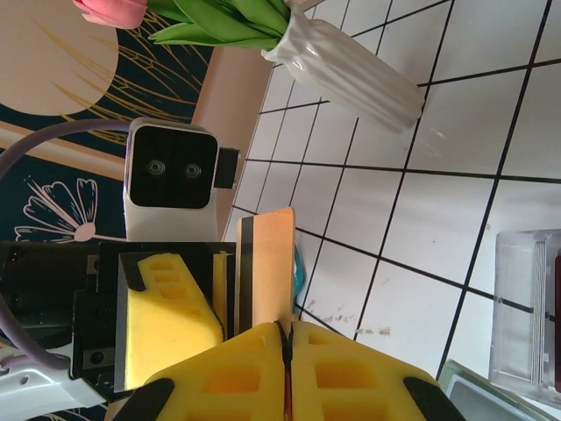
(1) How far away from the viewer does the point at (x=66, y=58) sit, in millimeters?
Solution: about 592 millimeters
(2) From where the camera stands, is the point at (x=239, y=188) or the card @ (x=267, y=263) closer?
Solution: the card @ (x=267, y=263)
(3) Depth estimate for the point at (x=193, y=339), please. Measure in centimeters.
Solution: about 11 centimeters
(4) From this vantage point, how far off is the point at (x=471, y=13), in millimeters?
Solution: about 356 millimeters
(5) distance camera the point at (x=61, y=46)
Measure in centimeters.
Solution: about 59 centimeters
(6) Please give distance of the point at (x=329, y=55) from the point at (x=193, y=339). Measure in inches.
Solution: about 11 inches
